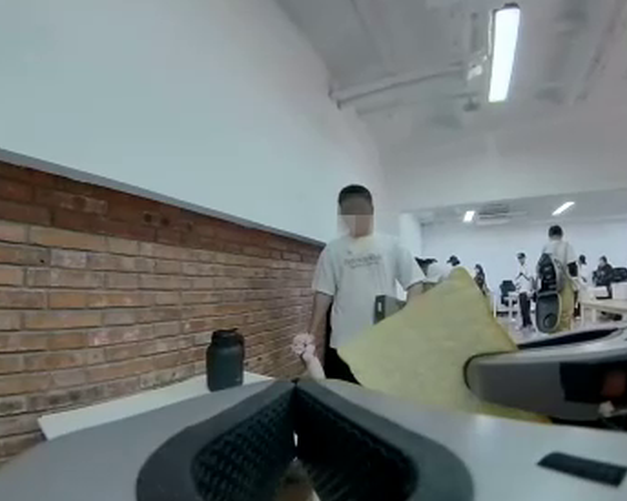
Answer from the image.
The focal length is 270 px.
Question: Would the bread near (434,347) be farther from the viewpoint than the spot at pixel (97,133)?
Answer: Nope.

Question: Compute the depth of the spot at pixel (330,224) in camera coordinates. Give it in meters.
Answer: It's roughly 2.017 m from the lens.

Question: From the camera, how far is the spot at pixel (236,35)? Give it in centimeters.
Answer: Roughly 114.7 cm.

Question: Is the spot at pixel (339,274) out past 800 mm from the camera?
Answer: Yep.

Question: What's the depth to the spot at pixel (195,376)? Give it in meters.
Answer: 1.000 m or so.

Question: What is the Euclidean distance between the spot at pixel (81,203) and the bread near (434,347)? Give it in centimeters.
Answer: Close to 93.3 cm.

